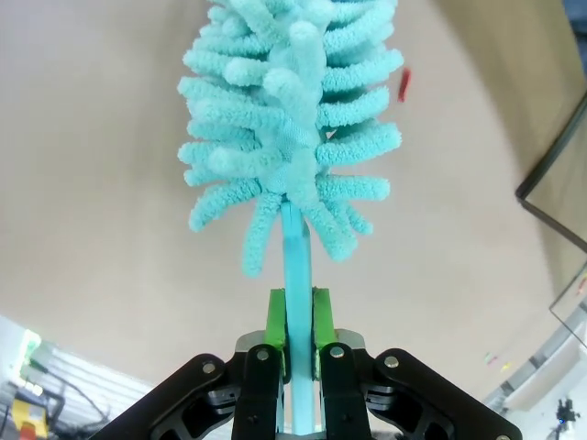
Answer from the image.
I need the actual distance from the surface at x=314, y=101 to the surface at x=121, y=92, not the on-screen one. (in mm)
approx. 137 millimetres
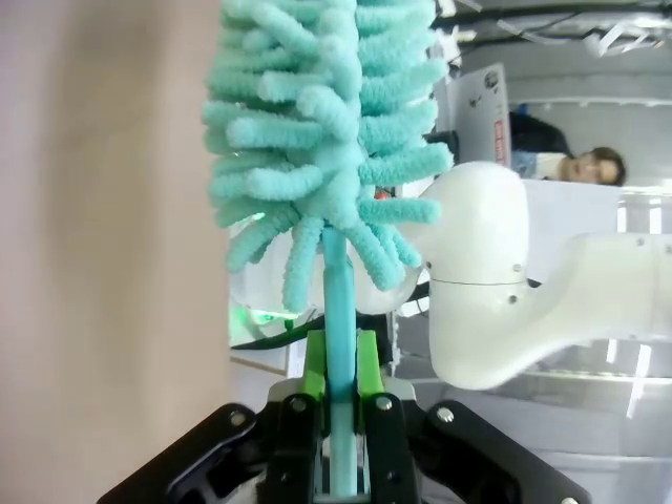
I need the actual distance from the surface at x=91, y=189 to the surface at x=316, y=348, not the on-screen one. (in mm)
approx. 226 millimetres
